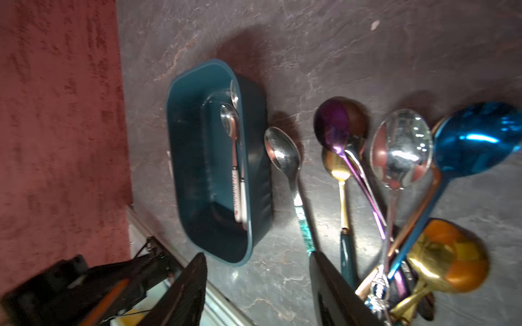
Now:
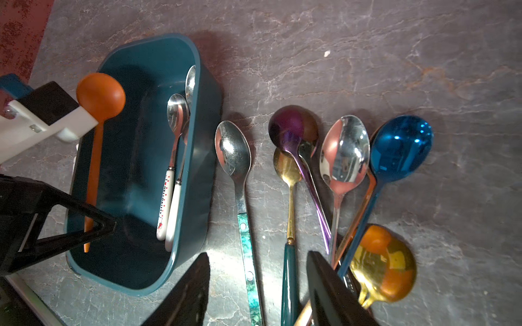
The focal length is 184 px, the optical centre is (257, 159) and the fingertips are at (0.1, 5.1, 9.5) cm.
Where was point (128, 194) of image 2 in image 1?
[209, 186]
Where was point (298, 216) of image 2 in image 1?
[352, 207]
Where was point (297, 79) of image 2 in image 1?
[340, 65]
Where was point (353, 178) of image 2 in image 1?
[410, 176]
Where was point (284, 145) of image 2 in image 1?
[331, 143]
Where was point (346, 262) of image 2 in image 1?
[402, 252]
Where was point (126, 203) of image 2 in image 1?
[209, 193]
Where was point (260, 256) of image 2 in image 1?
[318, 239]
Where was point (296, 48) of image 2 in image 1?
[336, 27]
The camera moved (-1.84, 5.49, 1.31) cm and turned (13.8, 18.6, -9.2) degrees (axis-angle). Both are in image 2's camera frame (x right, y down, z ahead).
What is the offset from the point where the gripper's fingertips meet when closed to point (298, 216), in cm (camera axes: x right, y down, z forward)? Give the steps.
Same point in image 1: (352, 207)
Lens distortion: small
With the camera's turn undone = (352, 207) rotated by (-13.8, -18.6, 9.2) degrees = (279, 261)
Parallax in y = 261 - 216 = 45 px
Pixels from centre = 261 - 159 = 102 px
Depth = (focal length · move down - pixels from centre · move ahead) / parallax = (184 · 5.49 - 102 · 1.31) / 45 = (1010.16 - 133.62) / 45 = 876.54 / 45 = 19.5 cm
Right of the camera ≈ 4.4 cm
Down from the camera ≈ 5.6 cm
Offset = (right, down, depth) - fingertips = (4.4, 5.6, 19.5) - (0.1, 5.1, 9.5) = (4.3, 0.5, 10.0) cm
If I closed now, would that point be between the fingertips? no
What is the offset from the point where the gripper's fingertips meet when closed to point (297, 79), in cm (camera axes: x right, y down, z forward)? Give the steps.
Same point in image 1: (340, 65)
Lens distortion: small
With the camera's turn undone = (340, 65) rotated by (-13.8, -18.6, 9.2) degrees = (280, 129)
Parallax in y = 129 - 79 = 50 px
Pixels from centre = 129 - 159 = -30 px
Depth = (focal length · move down - pixels from centre · move ahead) / parallax = (184 · 5.49 - (-30) · 1.31) / 50 = (1010.16 - (-39.3)) / 50 = 1049.46 / 50 = 21.0 cm
Right of the camera ≈ 4.6 cm
Down from the camera ≈ -8.6 cm
Offset = (right, down, depth) - fingertips = (4.6, -8.6, 21.0) - (0.1, 5.1, 9.5) = (4.5, -13.7, 11.5) cm
If I closed now, would that point be between the fingertips? no
